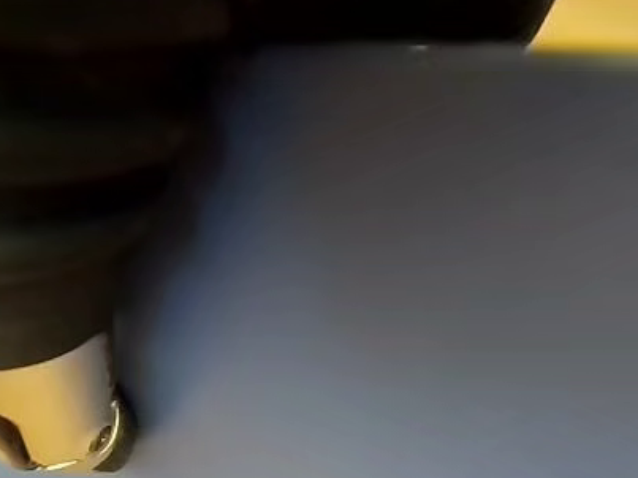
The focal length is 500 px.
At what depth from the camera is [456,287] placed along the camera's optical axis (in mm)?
104

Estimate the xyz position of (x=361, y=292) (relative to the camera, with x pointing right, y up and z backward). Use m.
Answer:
(0.009, -0.011, -0.102)

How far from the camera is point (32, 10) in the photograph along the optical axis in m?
0.052

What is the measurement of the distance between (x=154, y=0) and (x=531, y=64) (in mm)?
71

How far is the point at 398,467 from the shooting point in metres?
0.125

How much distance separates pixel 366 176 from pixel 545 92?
38 mm

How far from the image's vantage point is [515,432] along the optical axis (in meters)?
0.116

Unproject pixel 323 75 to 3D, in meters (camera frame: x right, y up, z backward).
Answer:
(0.000, 0.029, -0.095)

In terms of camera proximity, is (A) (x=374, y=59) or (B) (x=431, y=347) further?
(B) (x=431, y=347)

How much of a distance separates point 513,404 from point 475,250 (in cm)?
3.9

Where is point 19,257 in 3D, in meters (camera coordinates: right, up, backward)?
(-0.050, -0.003, -0.078)

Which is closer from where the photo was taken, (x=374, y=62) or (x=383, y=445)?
(x=374, y=62)

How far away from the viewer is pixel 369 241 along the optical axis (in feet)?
0.320

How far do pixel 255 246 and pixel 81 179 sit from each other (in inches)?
1.45

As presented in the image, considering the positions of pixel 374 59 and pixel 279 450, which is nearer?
pixel 374 59

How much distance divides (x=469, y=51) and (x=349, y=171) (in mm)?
26

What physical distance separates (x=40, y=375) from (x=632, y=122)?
12.2 centimetres

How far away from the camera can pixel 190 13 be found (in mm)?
72

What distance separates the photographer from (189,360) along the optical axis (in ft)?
0.372

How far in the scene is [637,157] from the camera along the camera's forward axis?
103 mm

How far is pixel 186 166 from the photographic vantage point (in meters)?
0.102
